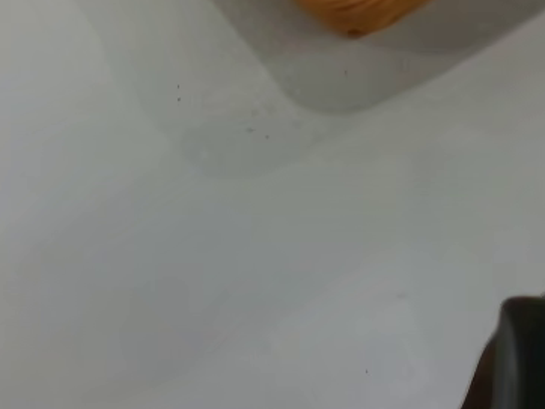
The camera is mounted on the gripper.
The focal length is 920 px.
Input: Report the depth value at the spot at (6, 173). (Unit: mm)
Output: 475 mm
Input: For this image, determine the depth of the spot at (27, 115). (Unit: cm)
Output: 48.6 cm
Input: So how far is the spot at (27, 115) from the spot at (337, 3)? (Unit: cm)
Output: 18.9 cm
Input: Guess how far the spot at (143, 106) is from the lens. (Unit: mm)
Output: 482 mm
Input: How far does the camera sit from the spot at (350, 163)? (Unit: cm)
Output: 46.1 cm
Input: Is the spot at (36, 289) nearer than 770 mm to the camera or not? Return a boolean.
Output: true
